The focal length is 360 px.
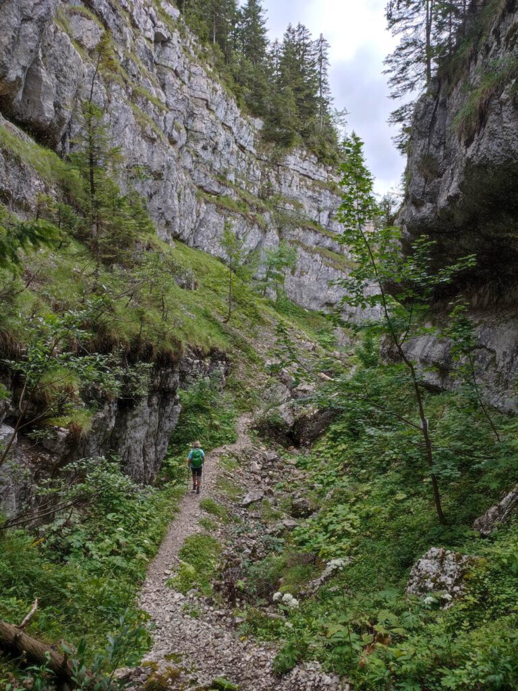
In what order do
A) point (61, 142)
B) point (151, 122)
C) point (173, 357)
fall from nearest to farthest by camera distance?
point (173, 357) → point (61, 142) → point (151, 122)

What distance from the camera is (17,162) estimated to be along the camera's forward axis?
453 inches

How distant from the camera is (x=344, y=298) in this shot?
5.97 metres

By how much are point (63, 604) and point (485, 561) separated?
5.77 metres

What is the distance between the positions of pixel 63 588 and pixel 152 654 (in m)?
1.57

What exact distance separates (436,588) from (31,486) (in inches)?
254

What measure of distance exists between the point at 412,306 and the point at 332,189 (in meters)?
46.6

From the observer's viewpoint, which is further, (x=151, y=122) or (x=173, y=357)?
(x=151, y=122)

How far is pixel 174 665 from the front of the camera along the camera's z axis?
192 inches

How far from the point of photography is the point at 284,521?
9203 millimetres

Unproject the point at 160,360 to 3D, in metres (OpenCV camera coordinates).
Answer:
(-3.11, 0.46, 11.30)

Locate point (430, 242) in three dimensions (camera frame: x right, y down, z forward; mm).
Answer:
(2692, -1613, 5590)

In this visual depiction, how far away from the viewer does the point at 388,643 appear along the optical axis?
4.40 metres

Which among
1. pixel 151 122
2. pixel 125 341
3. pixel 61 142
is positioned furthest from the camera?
pixel 151 122

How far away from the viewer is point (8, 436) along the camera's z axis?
18.5 feet

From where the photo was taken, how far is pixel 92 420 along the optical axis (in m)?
7.71

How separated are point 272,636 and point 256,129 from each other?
4925cm

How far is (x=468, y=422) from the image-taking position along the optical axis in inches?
275

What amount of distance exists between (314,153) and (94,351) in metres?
47.5

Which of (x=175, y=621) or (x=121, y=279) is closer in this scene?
(x=175, y=621)

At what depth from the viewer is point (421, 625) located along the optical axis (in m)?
4.49

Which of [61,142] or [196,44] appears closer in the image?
[61,142]

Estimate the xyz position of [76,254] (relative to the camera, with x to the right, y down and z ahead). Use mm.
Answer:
(-5567, -2789, 10875)
